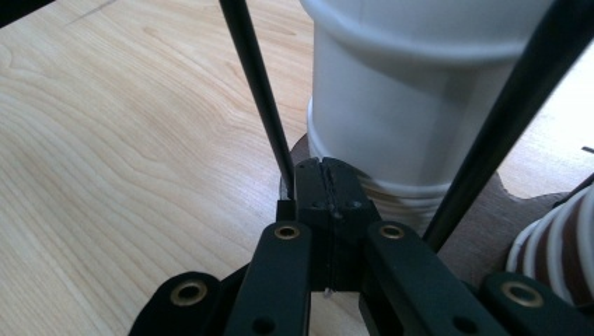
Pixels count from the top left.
distance from camera to the spot at pixel (x=88, y=186)?

19.1 cm

distance camera the spot at pixel (x=65, y=219)

17.9 cm

Report the point-to-point distance between the spot at pixel (x=58, y=125) and the spot at pixel (x=65, y=219).

9.1 cm

Which is at less depth: the spot at pixel (x=258, y=256) or the spot at pixel (x=514, y=193)?

The spot at pixel (x=258, y=256)

